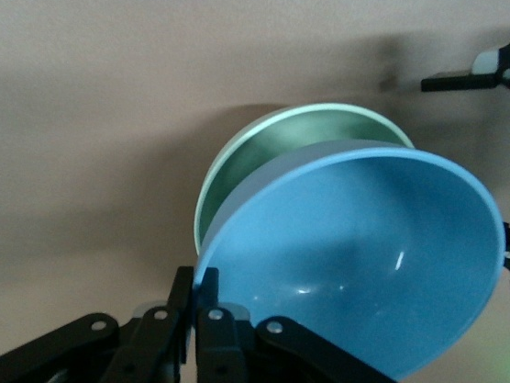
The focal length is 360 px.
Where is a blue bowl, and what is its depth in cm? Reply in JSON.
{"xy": [366, 241], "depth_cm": 19.8}
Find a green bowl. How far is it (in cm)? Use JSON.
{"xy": [286, 129], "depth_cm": 20.3}
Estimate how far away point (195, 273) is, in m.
0.143
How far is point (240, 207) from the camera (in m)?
0.133
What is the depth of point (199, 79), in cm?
21.2
